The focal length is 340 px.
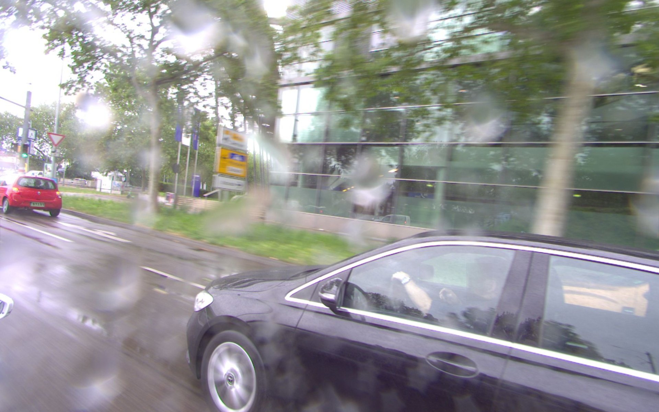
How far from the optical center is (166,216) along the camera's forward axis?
50.6 feet

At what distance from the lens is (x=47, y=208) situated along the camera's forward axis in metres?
12.3

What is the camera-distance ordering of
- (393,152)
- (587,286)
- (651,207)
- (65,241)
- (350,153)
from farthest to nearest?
(350,153)
(393,152)
(651,207)
(65,241)
(587,286)

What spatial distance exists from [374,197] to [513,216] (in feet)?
76.4

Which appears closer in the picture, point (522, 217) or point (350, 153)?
point (522, 217)

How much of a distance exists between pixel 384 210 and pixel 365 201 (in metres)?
2.34

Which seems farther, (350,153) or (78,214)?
(350,153)

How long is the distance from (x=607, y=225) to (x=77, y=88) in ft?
83.9

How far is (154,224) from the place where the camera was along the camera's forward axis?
42.3ft

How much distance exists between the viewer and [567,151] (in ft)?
23.7

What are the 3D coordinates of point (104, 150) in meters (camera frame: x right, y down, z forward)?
(-27.70, -7.62, 41.42)

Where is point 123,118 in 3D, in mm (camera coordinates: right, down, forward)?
(-24962, -11148, 40652)

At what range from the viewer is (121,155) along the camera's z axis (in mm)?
44160

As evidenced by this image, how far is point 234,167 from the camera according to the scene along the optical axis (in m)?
13.2

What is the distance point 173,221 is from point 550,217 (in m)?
13.1

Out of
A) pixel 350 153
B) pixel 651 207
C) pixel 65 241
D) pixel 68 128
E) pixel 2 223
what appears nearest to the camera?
pixel 65 241

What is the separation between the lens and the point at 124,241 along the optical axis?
382 inches

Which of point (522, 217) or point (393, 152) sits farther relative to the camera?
point (393, 152)

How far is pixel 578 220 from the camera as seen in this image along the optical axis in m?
14.7

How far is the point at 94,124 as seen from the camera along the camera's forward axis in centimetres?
4047

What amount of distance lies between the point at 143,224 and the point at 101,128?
37.7 metres

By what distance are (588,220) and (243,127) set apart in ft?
54.6

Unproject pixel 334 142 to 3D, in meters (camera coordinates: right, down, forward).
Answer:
(0.22, -4.42, 21.39)
